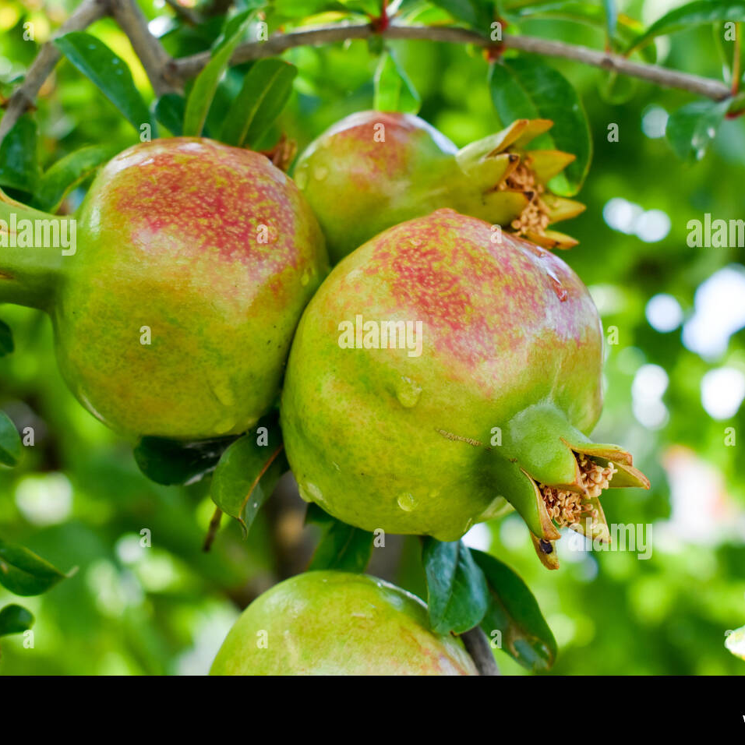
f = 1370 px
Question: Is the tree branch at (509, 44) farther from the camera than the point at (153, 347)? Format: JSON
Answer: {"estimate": true}

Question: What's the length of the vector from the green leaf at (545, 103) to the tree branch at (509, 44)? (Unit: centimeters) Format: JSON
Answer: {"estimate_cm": 2.7}

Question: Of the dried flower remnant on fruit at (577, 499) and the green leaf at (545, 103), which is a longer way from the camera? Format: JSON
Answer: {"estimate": "green leaf"}

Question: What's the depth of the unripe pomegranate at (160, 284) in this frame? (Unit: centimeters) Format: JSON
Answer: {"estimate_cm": 34.9}

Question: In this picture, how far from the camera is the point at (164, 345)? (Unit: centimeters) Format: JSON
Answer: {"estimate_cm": 35.3}

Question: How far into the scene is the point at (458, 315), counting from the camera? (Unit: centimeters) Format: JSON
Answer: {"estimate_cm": 33.8}

